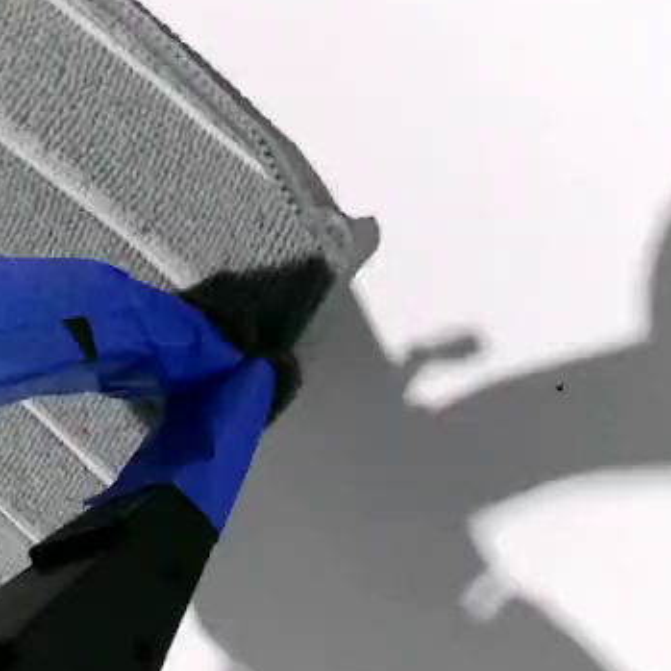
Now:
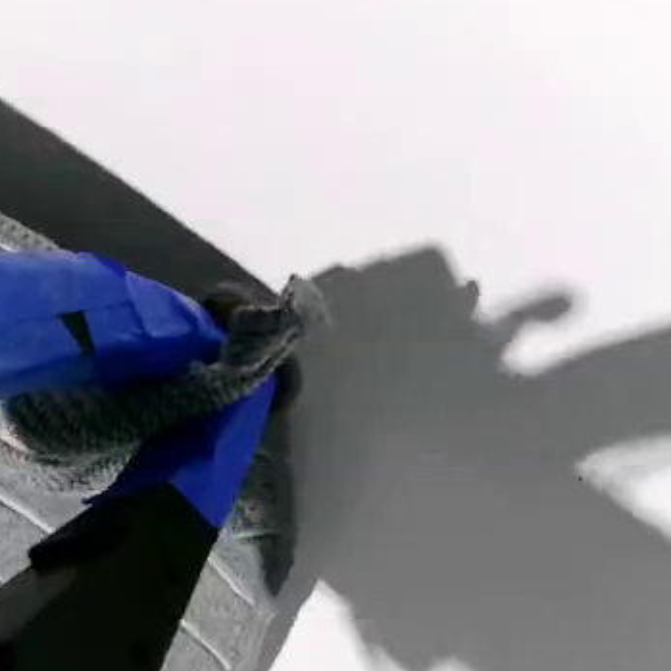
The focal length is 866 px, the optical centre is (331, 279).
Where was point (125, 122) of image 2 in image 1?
out of view
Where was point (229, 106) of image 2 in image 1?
out of view
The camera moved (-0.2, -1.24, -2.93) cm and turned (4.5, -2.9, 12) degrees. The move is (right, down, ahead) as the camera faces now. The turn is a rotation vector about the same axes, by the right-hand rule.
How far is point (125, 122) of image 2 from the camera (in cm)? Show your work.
In image 1: out of view, so can't triangulate
Estimated depth ≈ 18.6 cm
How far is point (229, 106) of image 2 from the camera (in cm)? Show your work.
In image 1: out of view, so can't triangulate
Estimated depth ≈ 17.7 cm
